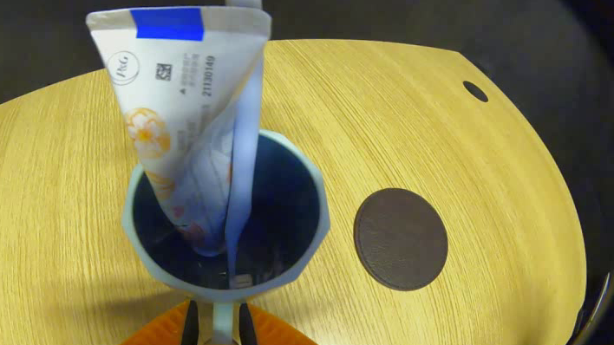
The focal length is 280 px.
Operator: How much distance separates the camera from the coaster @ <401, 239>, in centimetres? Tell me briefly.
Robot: Looking through the camera, the coaster @ <401, 239> is about 24.1 centimetres away.
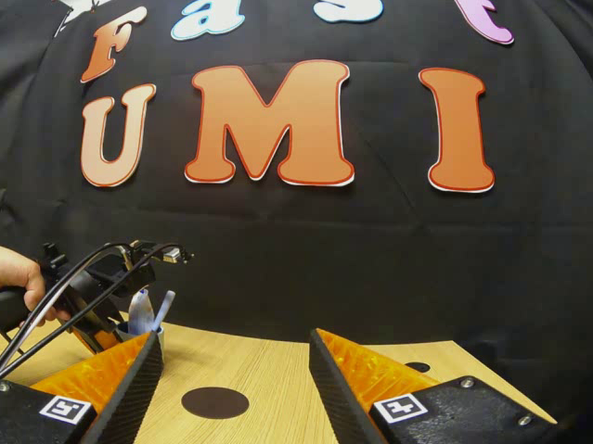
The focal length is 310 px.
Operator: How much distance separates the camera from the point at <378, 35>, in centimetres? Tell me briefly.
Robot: Looking through the camera, the point at <378, 35> is about 53.9 centimetres away.
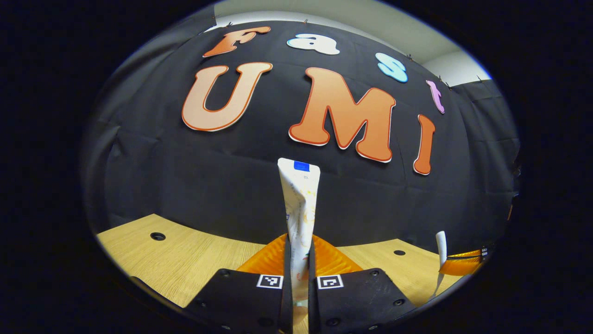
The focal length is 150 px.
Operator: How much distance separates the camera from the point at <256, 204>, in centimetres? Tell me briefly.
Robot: Looking through the camera, the point at <256, 204> is about 43.9 centimetres away.
